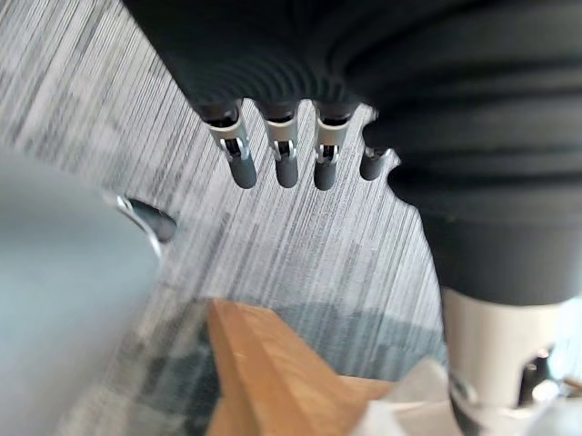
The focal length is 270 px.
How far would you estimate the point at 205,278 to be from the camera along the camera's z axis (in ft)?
1.820

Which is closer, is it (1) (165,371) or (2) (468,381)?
(2) (468,381)

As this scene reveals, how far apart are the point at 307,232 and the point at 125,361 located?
1.404 feet

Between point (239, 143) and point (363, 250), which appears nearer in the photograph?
point (239, 143)

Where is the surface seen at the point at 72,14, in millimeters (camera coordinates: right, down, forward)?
(-399, -373, 477)

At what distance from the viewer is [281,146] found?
16.2cm

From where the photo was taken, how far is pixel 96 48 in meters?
0.489

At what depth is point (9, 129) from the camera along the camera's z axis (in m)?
0.453

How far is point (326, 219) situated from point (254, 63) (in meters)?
0.547

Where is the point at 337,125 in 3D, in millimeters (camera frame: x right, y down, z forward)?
(19, -49, 133)

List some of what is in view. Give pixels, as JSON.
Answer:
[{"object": "smooth wooden bed leg", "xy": [264, 382]}]

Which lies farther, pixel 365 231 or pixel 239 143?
pixel 365 231

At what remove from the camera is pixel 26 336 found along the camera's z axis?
0.403 feet

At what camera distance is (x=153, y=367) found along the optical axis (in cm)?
53.4

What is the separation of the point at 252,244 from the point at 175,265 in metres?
0.153

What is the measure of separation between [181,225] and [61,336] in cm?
40.8

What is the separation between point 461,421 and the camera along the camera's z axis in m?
0.083

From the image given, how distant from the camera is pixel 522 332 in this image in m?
0.062
